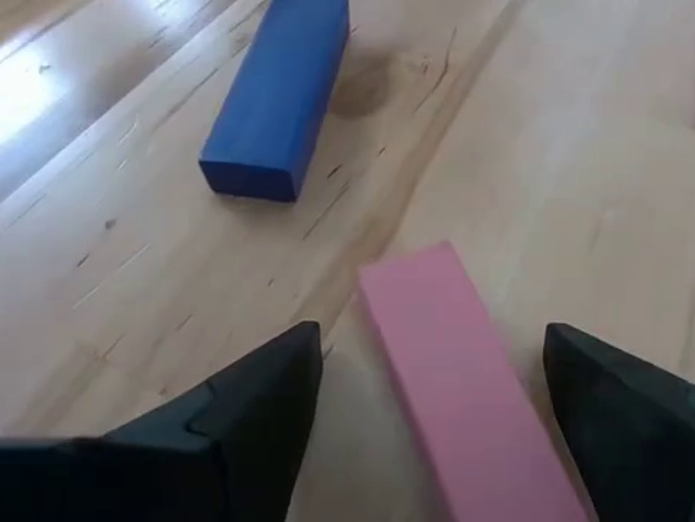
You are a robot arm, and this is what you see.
If pixel rows were numbered from the bottom of the photo upward, which of the pink block located at (488,451) or the blue block located at (257,152) would sit on a lower-numbered row? Format: JSON Answer: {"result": "the pink block"}
If columns are counted from the image's left edge, is the blue block located at (257,152)'s column number minus the pink block located at (488,451)'s positive or negative? Format: JSON Answer: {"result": "negative"}
If the arm carries something sideways from the blue block located at (257,152) to the pink block located at (488,451), which direction does it move across the picture, left or right? Format: JSON Answer: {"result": "right"}
